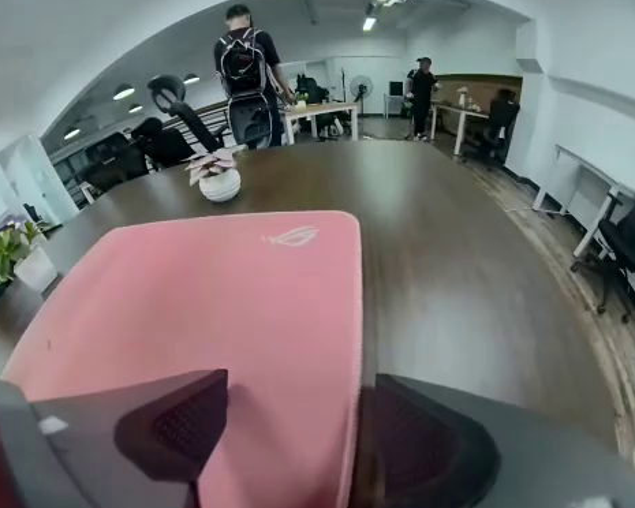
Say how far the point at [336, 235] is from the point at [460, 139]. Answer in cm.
about 393.0 centimetres
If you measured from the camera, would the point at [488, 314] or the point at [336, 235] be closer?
the point at [488, 314]
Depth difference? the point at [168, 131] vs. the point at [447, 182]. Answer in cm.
about 86.5 centimetres
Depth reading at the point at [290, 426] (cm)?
about 8.6 centimetres
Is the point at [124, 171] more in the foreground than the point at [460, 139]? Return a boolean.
true
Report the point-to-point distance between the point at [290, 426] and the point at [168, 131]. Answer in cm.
about 177.9 centimetres
